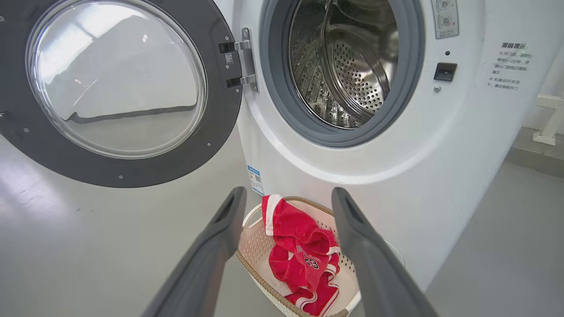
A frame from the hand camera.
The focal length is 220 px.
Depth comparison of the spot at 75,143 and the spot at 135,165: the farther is the spot at 135,165.
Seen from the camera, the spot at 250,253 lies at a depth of 22.1 inches.
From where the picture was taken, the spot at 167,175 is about 21.5 inches away.
